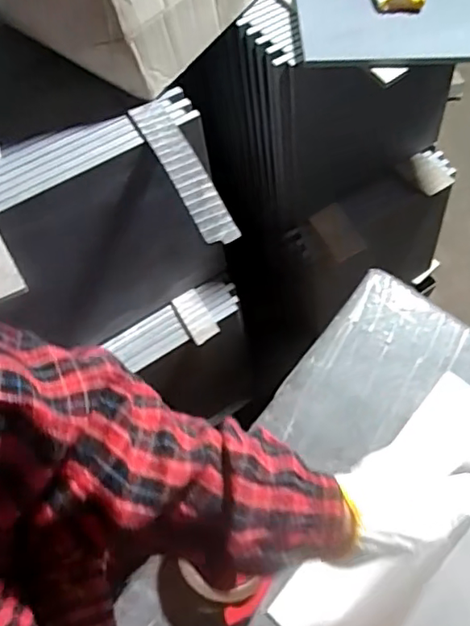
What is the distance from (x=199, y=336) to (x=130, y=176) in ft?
0.950

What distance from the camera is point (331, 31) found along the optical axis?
23.68 inches

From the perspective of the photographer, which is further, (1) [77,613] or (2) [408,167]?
(2) [408,167]

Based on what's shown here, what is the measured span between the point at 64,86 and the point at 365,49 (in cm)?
35.7

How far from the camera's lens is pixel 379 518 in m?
0.355

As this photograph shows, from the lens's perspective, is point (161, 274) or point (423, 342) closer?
point (423, 342)

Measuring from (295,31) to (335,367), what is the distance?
39.7 cm

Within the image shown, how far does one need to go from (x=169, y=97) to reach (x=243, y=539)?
465 mm

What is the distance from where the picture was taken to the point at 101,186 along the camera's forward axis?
23.34 inches

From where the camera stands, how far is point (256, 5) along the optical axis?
641 mm

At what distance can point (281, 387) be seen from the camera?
2.144ft

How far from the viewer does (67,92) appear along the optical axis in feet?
2.120

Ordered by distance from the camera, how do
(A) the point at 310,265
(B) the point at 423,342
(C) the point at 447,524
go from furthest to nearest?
1. (A) the point at 310,265
2. (B) the point at 423,342
3. (C) the point at 447,524

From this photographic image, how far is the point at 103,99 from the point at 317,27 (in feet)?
0.861

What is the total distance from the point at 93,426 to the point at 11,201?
35.0 centimetres

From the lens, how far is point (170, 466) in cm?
30.8

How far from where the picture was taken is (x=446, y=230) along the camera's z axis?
1.337 metres

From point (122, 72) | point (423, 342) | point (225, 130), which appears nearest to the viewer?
point (122, 72)

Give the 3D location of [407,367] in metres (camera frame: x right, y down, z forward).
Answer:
(0.198, 0.060, 0.652)

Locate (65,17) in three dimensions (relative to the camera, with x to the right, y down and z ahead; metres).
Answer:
(-0.159, -0.278, 0.498)

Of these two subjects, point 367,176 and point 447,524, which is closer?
point 447,524

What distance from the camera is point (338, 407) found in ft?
2.094

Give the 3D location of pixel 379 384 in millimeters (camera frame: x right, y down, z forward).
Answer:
(163, 78, 645)
